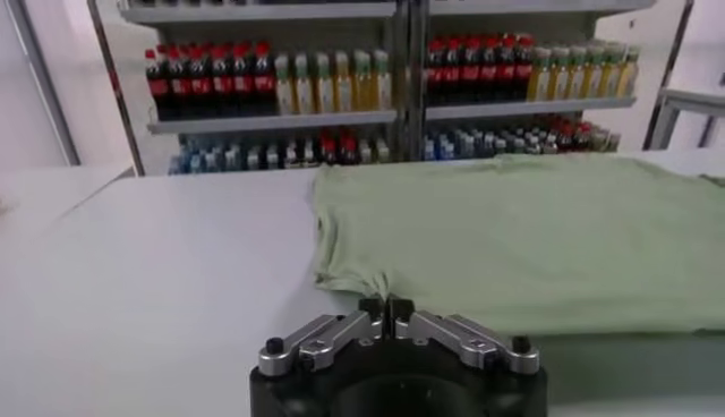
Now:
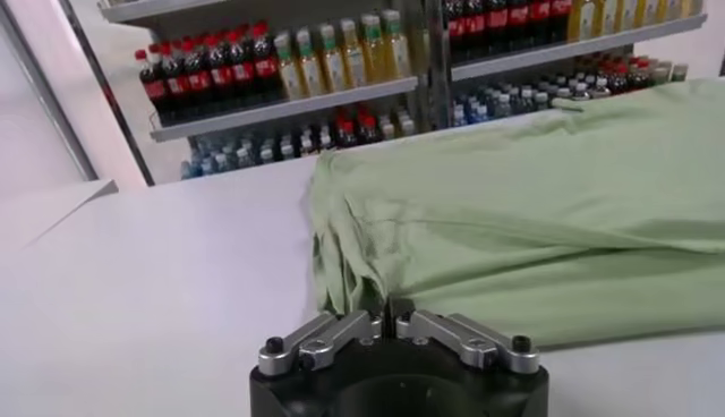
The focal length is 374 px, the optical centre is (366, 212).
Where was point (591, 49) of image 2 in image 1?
[545, 110]
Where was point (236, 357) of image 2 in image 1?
[251, 291]
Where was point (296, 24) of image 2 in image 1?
[294, 48]
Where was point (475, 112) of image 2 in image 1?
[443, 149]
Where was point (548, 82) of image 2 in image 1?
[509, 131]
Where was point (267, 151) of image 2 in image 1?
[254, 157]
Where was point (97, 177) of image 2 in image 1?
[79, 159]
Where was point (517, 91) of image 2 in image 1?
[481, 135]
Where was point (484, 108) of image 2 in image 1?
[451, 146]
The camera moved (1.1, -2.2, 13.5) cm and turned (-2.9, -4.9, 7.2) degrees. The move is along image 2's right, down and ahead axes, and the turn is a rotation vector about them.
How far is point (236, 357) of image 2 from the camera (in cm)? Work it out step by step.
In image 1: (251, 291)
Lens distortion: small
With the camera's turn undone = (251, 291) rotated by (2.9, 4.9, -7.2) degrees = (295, 281)
Disparity in y = 281 - 357 = -76 px
Pixels from centre = 281 - 212 = 69 px
Depth = (focal length * move down - pixels from centre * move ahead) / disparity = (374 * (-2.2) - 69 * 13.5) / (-76) = (-822.8 - 931.5) / (-76) = -1754.3 / (-76) = 23.1 cm
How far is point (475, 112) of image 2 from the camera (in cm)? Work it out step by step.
In image 1: (443, 149)
Lens distortion: small
With the camera's turn undone = (443, 149) rotated by (2.9, 4.9, -7.2) degrees = (468, 116)
Disparity in x = 468 - 475 = -7 px, too small to triangulate
Depth ~ 131.6 cm
